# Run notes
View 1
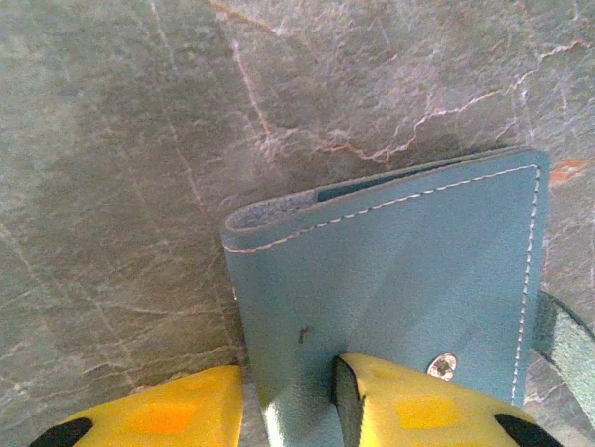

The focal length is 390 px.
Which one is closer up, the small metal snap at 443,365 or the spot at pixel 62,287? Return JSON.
{"answer": "spot at pixel 62,287"}
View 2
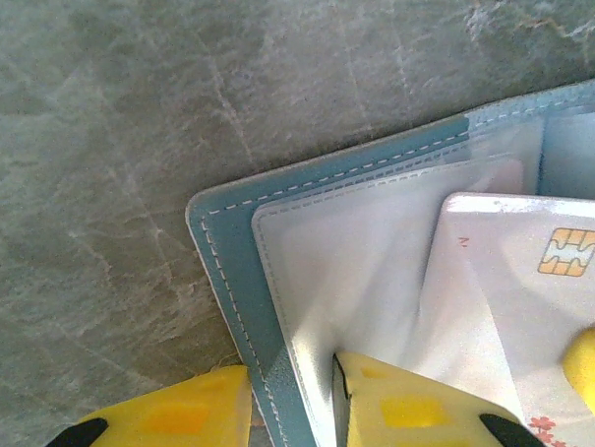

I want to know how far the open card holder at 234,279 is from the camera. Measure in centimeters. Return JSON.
{"answer_cm": 8.1}
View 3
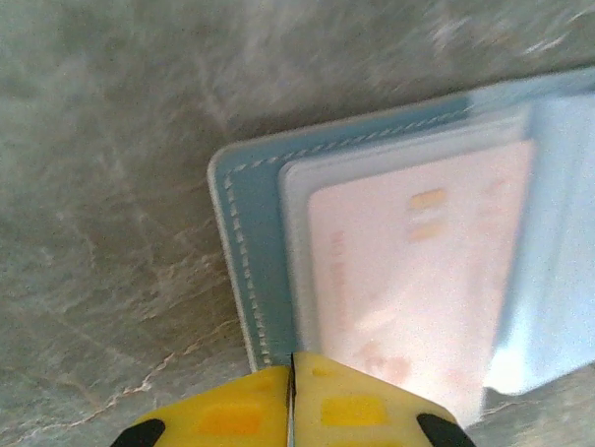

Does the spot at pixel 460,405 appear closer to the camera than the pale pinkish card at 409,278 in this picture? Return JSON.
{"answer": false}
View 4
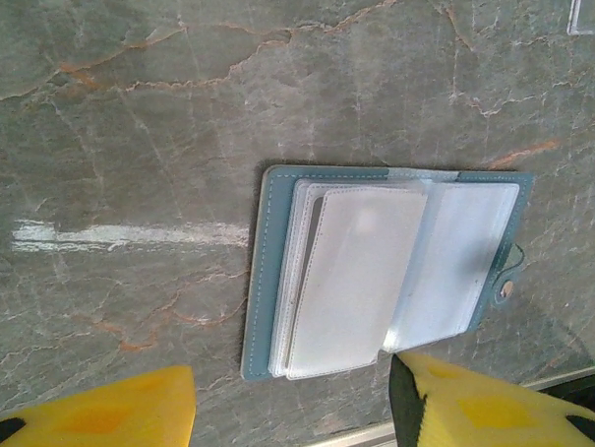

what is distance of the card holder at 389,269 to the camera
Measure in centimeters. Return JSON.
{"answer_cm": 17.8}
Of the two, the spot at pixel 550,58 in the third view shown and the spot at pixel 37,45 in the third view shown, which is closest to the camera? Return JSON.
{"answer": "spot at pixel 37,45 in the third view shown"}
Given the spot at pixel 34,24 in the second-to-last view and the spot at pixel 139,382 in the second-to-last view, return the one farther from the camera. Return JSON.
{"answer": "spot at pixel 139,382 in the second-to-last view"}
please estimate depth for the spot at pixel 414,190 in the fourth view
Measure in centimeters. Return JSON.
{"answer_cm": 16.5}
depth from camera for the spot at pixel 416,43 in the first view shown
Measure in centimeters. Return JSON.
{"answer_cm": 8.0}
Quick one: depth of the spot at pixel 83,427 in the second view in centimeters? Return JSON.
{"answer_cm": 6.1}
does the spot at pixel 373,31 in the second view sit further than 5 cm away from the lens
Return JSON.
{"answer": true}
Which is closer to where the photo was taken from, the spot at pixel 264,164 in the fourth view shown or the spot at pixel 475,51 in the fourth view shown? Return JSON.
{"answer": "spot at pixel 264,164 in the fourth view shown"}
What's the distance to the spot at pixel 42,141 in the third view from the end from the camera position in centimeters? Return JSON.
{"answer_cm": 6.3}
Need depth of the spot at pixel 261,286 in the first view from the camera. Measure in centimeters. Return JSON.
{"answer_cm": 7.1}
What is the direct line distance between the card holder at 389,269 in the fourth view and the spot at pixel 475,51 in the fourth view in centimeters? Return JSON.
{"answer_cm": 10.3}
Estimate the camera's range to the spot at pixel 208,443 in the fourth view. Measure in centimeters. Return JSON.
{"answer_cm": 19.5}
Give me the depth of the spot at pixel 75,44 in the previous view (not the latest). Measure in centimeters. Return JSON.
{"answer_cm": 6.3}
